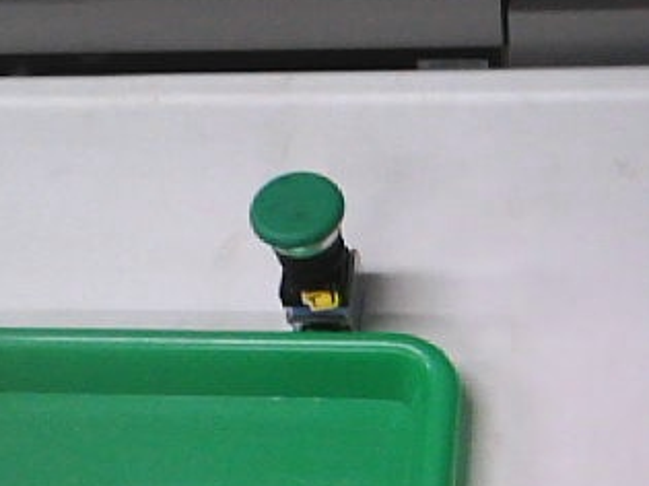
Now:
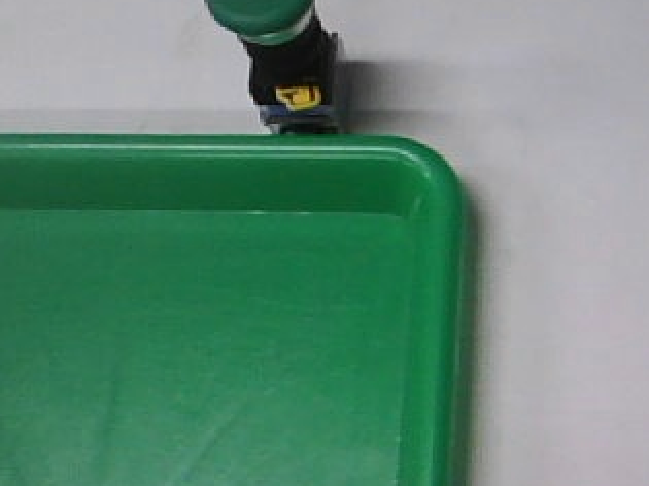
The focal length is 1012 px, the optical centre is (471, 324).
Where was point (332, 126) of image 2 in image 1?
[347, 325]
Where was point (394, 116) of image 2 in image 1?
[401, 318]
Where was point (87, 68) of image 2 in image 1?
[136, 275]
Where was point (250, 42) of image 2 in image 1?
[283, 254]
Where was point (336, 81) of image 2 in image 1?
[353, 288]
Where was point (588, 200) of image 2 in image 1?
[569, 393]
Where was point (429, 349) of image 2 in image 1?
out of view
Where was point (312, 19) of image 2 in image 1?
[337, 237]
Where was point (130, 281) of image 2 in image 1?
[157, 456]
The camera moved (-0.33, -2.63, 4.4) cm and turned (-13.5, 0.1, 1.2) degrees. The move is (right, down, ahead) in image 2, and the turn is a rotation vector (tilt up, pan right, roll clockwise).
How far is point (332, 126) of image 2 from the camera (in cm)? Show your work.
In image 1: (347, 325)
Lens distortion: small
Without the rotation = (347, 325) rotated by (13.5, -0.1, -1.2) degrees = (339, 85)
Parallax in y = 85 − 126 = -41 px
Pixels from centre = 85 − 324 = -239 px
Depth = (focal length × move down − pixels from centre × move ahead) ÷ parallax = (1012 × (-2.63) − (-239) × 4.4) ÷ (-41) = (-2661.56 − (-1051.6)) ÷ (-41) = -1609.96 ÷ (-41) = 39.3 cm
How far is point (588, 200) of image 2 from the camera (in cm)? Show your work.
In image 1: (569, 393)
Lens distortion: small
Without the rotation = (569, 393) rotated by (13.5, -0.1, -1.2) degrees = (567, 151)
Parallax in y = 151 − 200 = -49 px
Pixels from centre = 151 − 324 = -173 px
Depth = (focal length × move down − pixels from centre × move ahead) ÷ parallax = (1012 × (-2.63) − (-173) × 4.4) ÷ (-49) = (-2661.56 − (-761.2)) ÷ (-49) = -1900.36 ÷ (-49) = 38.8 cm
